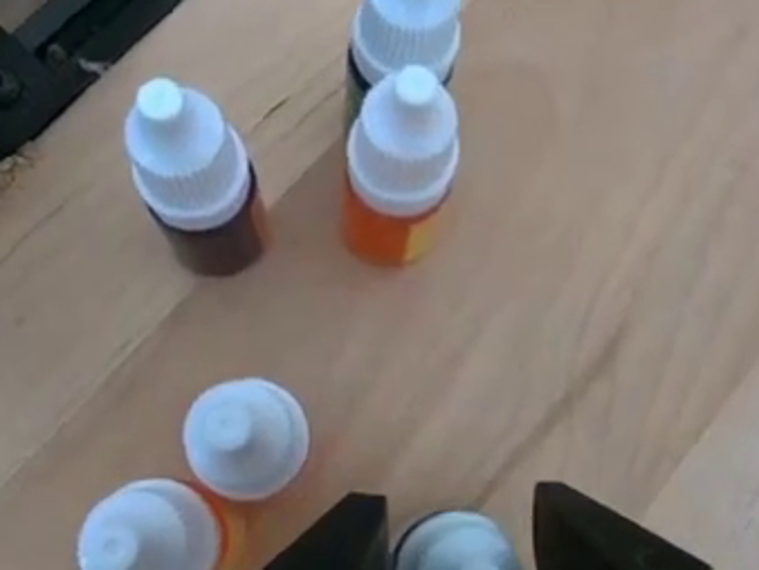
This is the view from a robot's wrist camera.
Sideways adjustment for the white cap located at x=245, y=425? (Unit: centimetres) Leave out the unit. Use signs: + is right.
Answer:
-2.9
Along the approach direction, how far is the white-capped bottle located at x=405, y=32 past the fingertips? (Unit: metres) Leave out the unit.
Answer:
0.025
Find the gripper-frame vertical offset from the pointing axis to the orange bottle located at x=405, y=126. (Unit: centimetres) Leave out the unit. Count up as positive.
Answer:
5.4
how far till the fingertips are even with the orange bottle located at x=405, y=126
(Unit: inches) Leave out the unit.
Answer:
0.5
